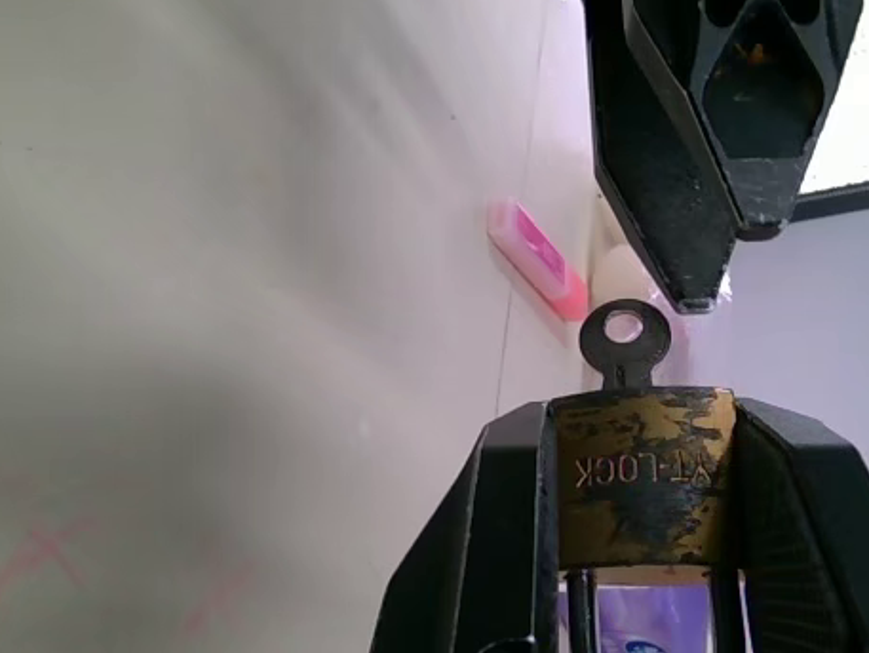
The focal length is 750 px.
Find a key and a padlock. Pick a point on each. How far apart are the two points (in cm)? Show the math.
Key: at (628, 347), depth ~ 10.4 cm
Padlock: at (647, 478), depth ~ 8.9 cm
Offset across the image ~ 1.6 cm
Depth offset = 10.4 - 8.9 = 1.5 cm
Straight-line distance = sqrt(offset across the image**2 + depth offset**2) = sqrt(1.6**2 + 1.5**2) = 2.2 cm
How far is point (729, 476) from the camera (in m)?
0.090
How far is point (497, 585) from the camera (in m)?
0.065
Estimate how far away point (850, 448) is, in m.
0.078
